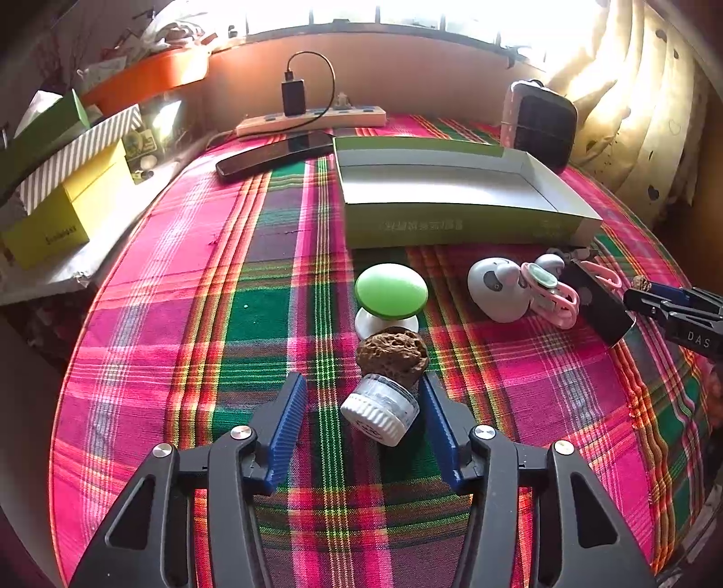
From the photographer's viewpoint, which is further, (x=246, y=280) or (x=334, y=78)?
(x=334, y=78)

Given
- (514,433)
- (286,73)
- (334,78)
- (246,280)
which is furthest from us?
(334,78)

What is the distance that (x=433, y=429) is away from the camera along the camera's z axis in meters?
0.090

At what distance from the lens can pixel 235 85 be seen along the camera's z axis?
1.356 feet

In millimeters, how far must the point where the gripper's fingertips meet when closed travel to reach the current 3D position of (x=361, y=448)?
34

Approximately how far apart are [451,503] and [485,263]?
0.422ft

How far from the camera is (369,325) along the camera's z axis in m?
0.140

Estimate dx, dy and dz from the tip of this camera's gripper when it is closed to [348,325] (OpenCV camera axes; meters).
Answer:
(-0.007, -0.025, 0.018)

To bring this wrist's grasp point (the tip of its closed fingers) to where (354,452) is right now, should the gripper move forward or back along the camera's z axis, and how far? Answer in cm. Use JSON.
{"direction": "back", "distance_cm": 2.3}

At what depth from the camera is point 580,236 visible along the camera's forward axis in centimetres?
19.1

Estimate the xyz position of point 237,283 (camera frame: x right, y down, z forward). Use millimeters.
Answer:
(-80, -16, 168)

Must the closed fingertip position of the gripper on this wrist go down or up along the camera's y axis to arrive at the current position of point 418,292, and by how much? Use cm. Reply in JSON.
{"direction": "up", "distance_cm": 4.2}

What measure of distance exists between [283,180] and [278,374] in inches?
8.36

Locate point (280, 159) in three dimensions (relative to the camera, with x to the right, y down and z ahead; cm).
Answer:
(-9.2, -16.9, 27.8)

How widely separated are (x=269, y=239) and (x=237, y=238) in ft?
0.093

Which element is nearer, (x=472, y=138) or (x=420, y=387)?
(x=420, y=387)

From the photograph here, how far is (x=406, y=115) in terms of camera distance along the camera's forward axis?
0.475 meters

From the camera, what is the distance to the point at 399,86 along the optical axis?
456mm

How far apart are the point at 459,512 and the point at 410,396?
5.8 centimetres

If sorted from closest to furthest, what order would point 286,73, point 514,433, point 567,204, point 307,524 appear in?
1. point 307,524
2. point 514,433
3. point 567,204
4. point 286,73

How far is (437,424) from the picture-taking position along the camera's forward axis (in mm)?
86

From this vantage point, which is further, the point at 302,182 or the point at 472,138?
the point at 472,138

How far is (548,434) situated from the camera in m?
0.107

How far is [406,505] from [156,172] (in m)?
0.533

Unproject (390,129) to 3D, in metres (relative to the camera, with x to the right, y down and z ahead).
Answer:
(0.049, -0.298, 0.395)

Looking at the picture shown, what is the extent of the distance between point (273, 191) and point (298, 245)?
96mm

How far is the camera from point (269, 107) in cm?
47.1
